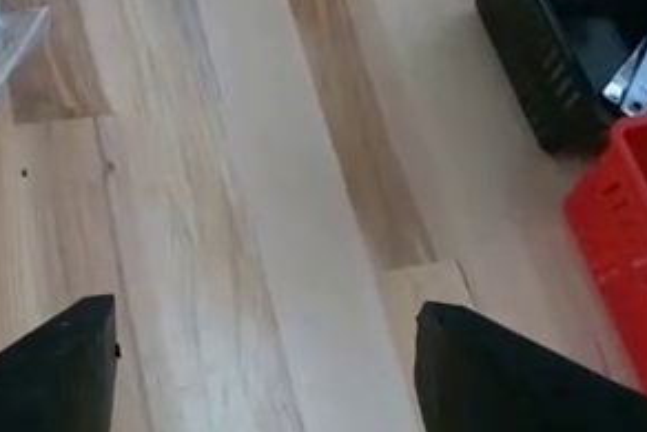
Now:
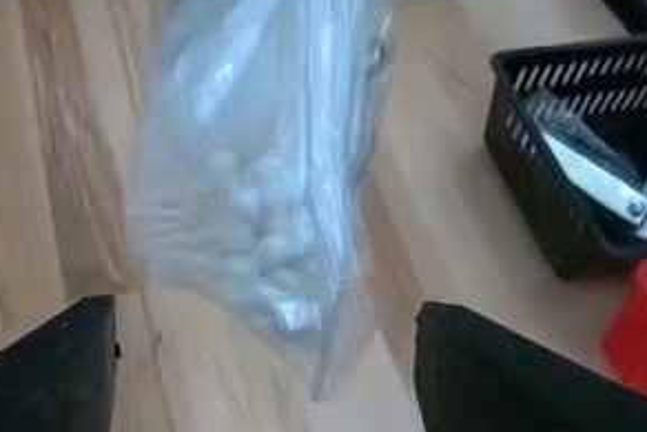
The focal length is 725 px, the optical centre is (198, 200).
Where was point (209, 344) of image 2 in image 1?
[163, 178]
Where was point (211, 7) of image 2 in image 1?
moved
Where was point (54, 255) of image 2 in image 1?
[2, 74]
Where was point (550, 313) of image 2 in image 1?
[516, 173]
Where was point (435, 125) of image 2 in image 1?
out of view
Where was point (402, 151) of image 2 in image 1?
out of view
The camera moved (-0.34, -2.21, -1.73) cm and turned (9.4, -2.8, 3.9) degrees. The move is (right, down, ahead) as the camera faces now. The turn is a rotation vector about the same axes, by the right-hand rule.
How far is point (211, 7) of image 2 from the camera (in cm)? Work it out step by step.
Same point in image 1: it moved, so can't triangulate
Estimated depth ≈ 14.1 cm
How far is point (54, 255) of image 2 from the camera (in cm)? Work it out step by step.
Same point in image 1: (2, 74)
Lens distortion: small
Without the rotation = (2, 74) rotated by (-9.4, 2.8, -3.9) degrees = (38, 207)
Parallax in y = 207 - 255 = -48 px
Pixels from centre = 207 - 200 = 7 px
Depth = (focal length * move down - pixels from centre * move ahead) / parallax = (725 * (-2.21) - 7 * (-1.73)) / (-48) = (-1602.25 - (-12.11)) / (-48) = -1590.14 / (-48) = 33.1 cm
